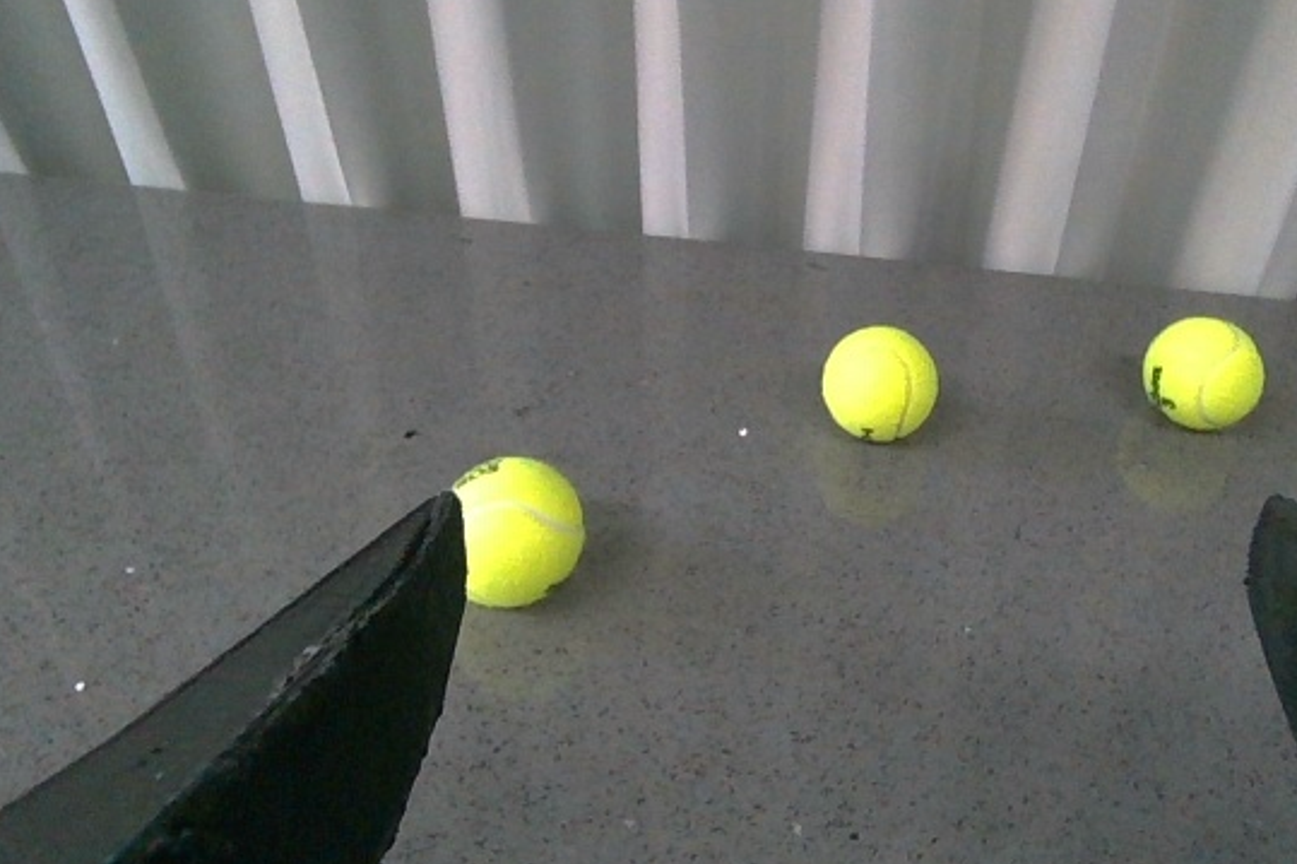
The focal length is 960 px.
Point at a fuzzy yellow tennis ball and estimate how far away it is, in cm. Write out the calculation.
Pixel: (877, 374)
Edges: (880, 326), (880, 441)
Size in pixels = 441 - 326 = 115 px
True size: about 6.6 cm
Distance from the camera = focal length * true size / size in pixels = 960 * 6.6 / 115 = 55.1 cm
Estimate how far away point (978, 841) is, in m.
0.359
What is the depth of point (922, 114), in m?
0.708
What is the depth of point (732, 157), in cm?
75.0
